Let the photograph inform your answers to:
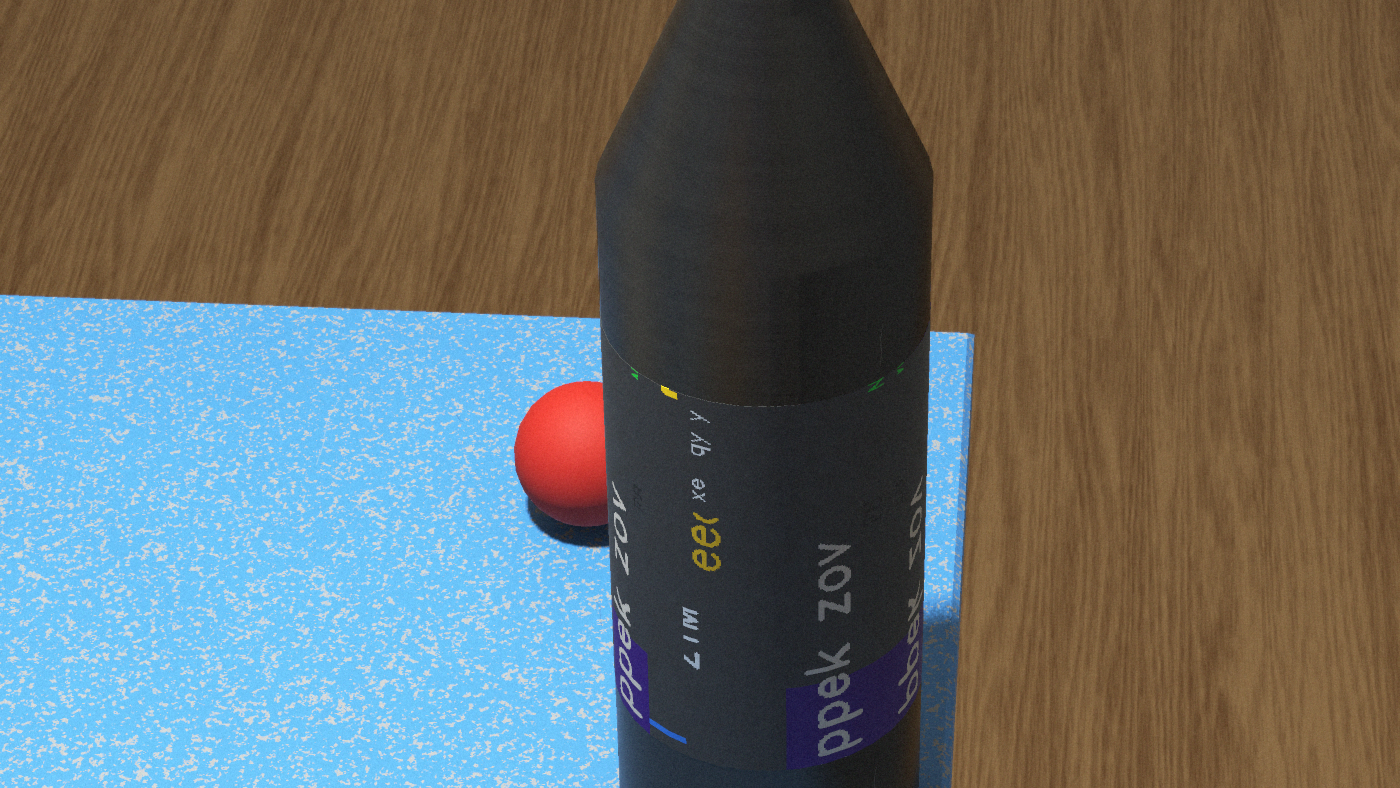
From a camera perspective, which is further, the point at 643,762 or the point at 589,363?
the point at 589,363

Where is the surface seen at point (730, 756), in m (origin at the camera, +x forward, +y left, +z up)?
(0.915, -0.007, -0.087)

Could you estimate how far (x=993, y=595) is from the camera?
2160 mm

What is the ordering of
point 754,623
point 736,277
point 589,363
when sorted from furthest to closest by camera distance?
point 589,363, point 754,623, point 736,277

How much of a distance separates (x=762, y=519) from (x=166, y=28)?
72.78 inches

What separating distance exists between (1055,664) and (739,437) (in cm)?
127.9

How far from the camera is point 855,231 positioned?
83.1 cm

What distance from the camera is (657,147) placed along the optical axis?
2.729 ft

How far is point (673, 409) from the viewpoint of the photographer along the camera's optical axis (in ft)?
2.815

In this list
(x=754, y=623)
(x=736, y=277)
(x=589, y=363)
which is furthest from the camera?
(x=589, y=363)

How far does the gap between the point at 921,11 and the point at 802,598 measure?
1.804m

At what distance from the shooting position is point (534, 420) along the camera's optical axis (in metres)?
1.036

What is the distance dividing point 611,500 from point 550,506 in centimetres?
13.7

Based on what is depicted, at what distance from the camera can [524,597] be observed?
103.0 cm

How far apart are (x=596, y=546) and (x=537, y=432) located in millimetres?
37

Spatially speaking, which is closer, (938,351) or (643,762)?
(643,762)

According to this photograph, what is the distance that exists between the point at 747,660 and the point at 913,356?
8.5 centimetres

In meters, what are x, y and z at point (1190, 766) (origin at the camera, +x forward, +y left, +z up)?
(2.046, -0.262, -0.199)

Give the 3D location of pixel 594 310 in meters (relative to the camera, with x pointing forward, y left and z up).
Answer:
(2.383, 0.066, 0.052)

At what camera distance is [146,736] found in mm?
989

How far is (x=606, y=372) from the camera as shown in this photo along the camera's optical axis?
879mm

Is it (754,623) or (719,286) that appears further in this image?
(754,623)

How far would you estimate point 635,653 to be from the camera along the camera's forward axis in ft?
3.008
